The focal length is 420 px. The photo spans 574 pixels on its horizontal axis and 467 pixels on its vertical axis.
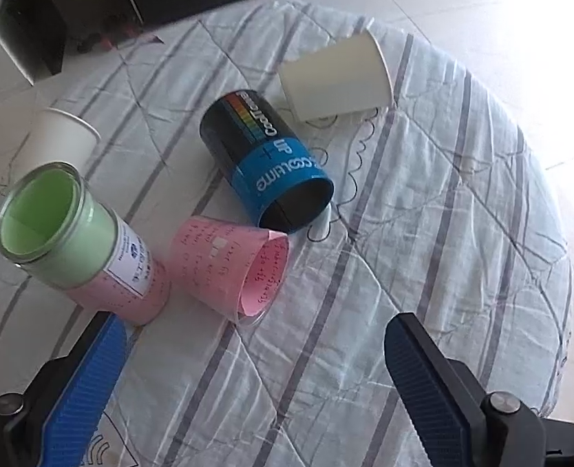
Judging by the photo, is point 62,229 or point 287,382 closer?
point 62,229

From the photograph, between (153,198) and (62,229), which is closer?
(62,229)

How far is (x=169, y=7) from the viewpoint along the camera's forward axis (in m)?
1.517

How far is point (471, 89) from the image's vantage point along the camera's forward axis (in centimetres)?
37.5

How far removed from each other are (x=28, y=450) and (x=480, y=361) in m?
0.283

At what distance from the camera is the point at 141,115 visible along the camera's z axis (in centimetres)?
40.9

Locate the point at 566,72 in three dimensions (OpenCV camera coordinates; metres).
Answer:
(1.073, -0.581, 1.266)

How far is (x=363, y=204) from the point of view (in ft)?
1.103

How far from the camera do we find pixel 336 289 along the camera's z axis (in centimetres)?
31.1

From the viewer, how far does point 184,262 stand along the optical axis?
28.2cm

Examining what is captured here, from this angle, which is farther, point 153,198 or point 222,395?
point 153,198

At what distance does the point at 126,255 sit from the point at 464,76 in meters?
0.357

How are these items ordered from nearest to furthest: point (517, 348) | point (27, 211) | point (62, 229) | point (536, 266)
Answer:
point (62, 229), point (27, 211), point (517, 348), point (536, 266)

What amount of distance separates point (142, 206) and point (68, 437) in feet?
1.005

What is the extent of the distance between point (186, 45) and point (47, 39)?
1.595m

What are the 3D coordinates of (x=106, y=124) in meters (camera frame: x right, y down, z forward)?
(-0.190, -0.114, 0.410)

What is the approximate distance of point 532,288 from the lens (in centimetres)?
28.7

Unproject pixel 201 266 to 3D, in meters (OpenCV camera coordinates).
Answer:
(-0.056, 0.022, 0.275)

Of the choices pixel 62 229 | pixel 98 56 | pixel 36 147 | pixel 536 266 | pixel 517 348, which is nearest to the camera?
pixel 62 229

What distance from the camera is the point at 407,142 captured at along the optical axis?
13.94 inches

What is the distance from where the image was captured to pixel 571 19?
1.390 metres

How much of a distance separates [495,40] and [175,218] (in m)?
1.524

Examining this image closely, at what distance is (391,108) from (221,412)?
0.972 feet
